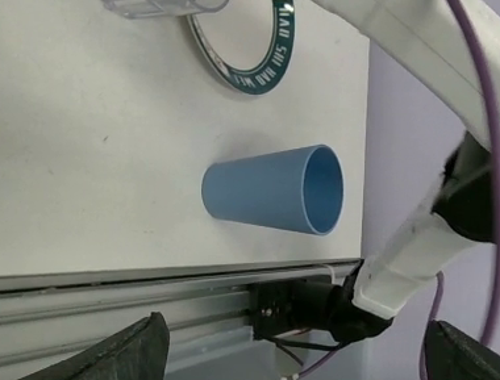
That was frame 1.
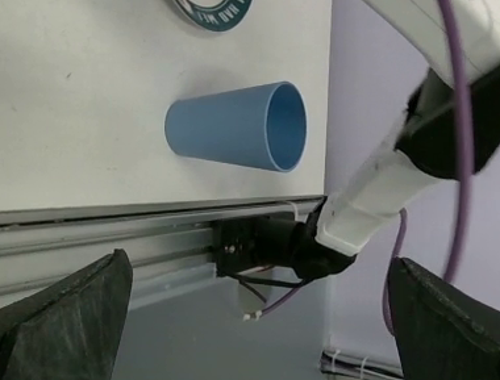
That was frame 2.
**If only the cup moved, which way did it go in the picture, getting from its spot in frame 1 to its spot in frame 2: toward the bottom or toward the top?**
Toward the top

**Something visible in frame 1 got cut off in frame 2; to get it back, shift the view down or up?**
Up

